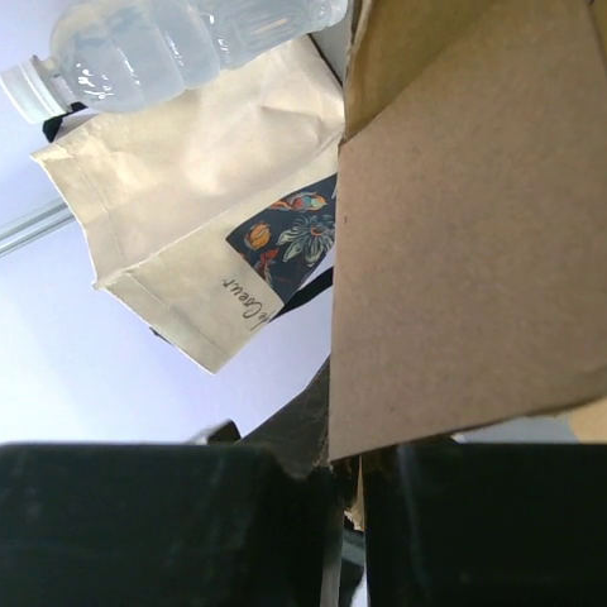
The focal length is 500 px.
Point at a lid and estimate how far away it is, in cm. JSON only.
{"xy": [23, 82], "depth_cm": 26.8}
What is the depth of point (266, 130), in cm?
41.9
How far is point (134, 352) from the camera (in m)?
0.756
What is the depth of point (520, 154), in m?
0.065
